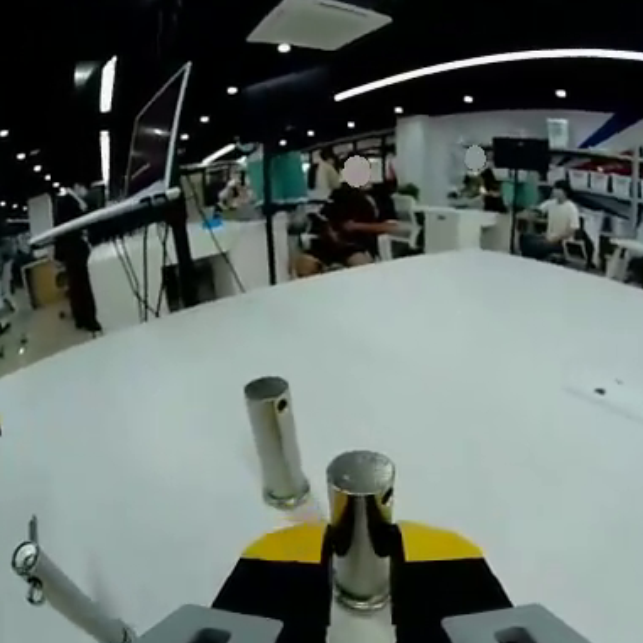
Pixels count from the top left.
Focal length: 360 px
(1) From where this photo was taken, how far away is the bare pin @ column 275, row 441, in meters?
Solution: The bare pin @ column 275, row 441 sits about 0.152 meters away.
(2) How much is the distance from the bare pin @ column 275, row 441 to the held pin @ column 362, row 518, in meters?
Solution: That's roughly 0.064 meters.
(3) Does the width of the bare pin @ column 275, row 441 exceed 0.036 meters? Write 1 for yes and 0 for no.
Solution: 0
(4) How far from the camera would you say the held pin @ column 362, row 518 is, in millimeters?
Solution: Around 100 millimeters.
